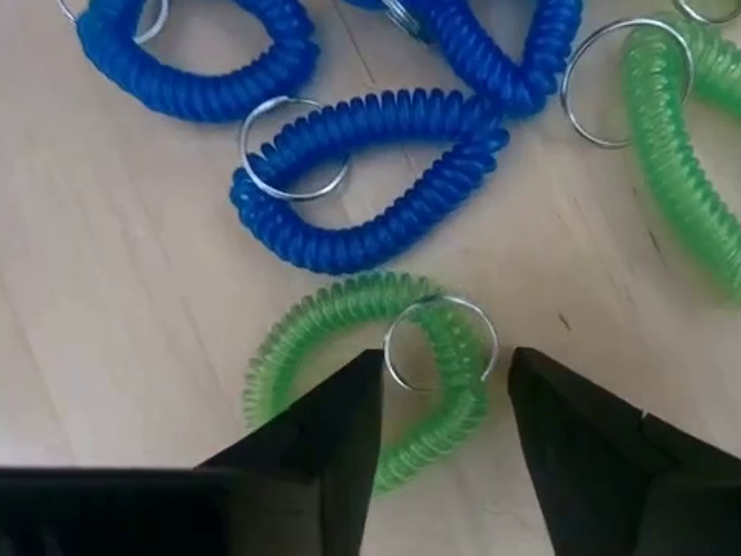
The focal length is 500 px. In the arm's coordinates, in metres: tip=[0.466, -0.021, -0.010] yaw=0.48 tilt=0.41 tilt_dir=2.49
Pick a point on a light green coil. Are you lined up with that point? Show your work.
Light green coil: at (369, 298)
Spot straight below the gripper: (453, 369)
Error right in the picture: about -0.018 m
Error up in the picture: about 0.015 m
Picture right, in the arm's axes = (cos(yaw), sin(yaw)) = (cos(0.48), sin(0.48)) = (0.887, 0.462)
Picture up, in the arm's axes = (-sin(yaw), cos(yaw)) = (-0.462, 0.887)
Move = error right * picture right + error up * picture up = -0.018 * (0.887, 0.462) + 0.015 * (-0.462, 0.887) = (-0.023, 0.005) m
Goal = tip + move = (0.466, -0.021) + (-0.023, 0.005) = (0.443, -0.016) m
Length of the move = sqrt((-0.023)^2 + 0.005^2) = 0.024 m
Lined up (within 0.02 m)? 0.024 >= 0.02, so no
